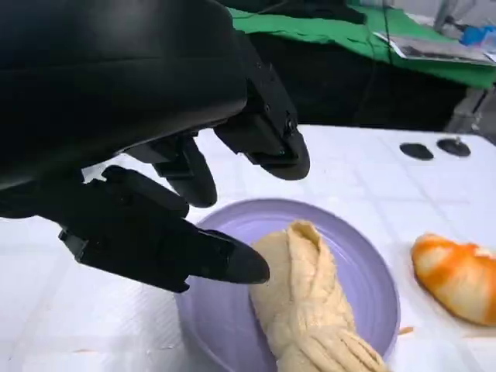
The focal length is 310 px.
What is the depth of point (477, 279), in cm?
27.3
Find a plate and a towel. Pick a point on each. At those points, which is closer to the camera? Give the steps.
Plate: at (373, 271), depth ≈ 29.8 cm
Towel: at (314, 306), depth ≈ 19.5 cm
Comparison: 19.5 < 29.8
Answer: towel
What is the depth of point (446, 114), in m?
0.815
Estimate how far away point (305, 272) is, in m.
0.219
